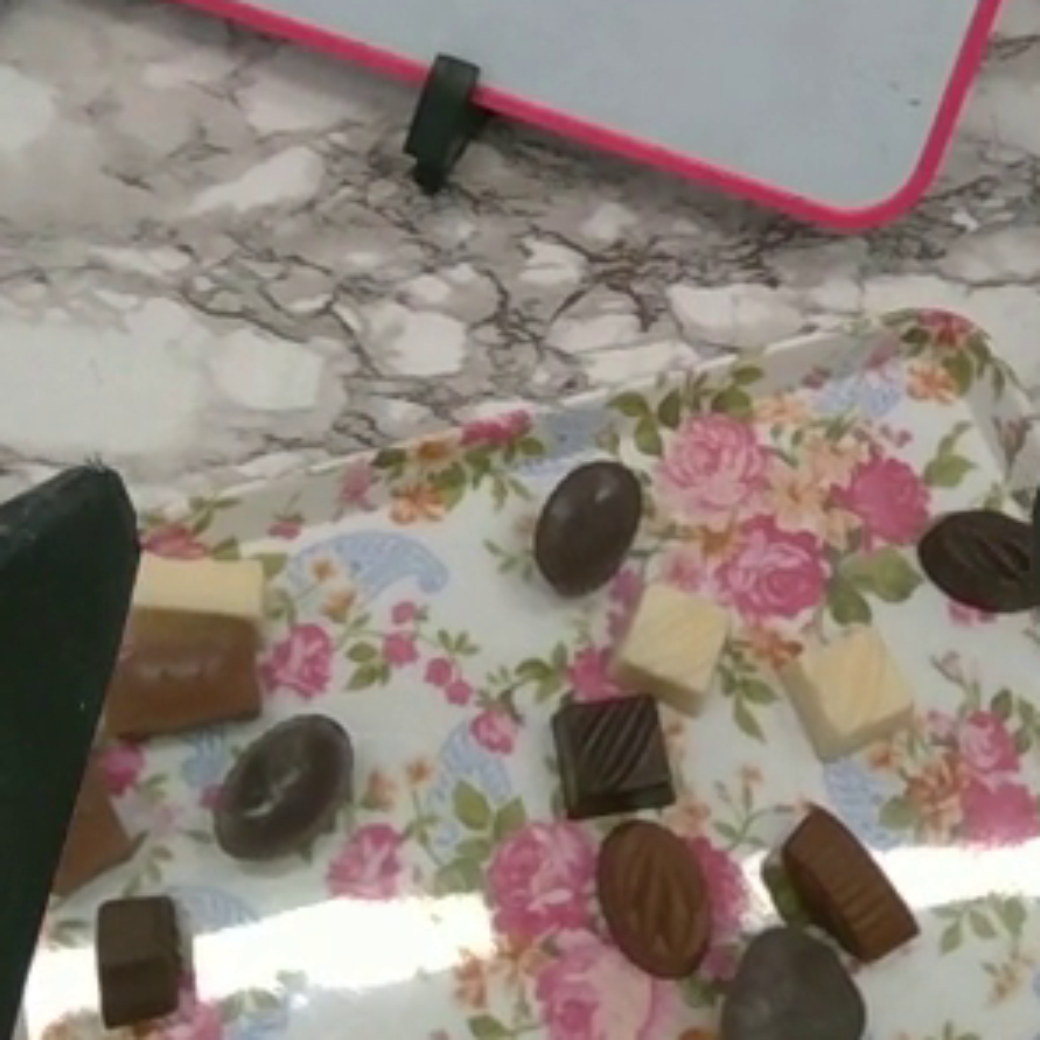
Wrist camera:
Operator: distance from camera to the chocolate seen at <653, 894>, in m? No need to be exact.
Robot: 0.35 m
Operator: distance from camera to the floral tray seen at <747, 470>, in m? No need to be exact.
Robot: 0.42 m
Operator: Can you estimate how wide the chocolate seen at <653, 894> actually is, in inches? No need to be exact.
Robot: 1 in
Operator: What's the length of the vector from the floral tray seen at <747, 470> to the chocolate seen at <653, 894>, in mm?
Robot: 119 mm
